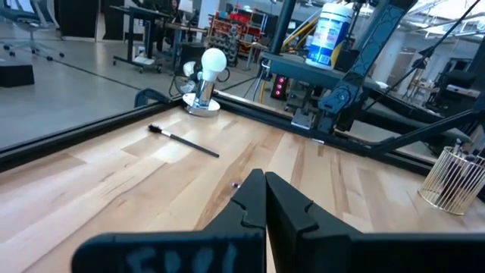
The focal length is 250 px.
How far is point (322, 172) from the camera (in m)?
0.474
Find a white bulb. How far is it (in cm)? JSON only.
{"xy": [214, 61], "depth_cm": 56.2}
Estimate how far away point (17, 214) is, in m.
0.237
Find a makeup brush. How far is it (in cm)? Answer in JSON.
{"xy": [154, 129], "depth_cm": 46.2}
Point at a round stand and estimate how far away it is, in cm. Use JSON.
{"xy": [208, 112], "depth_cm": 59.4}
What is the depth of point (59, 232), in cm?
23.1
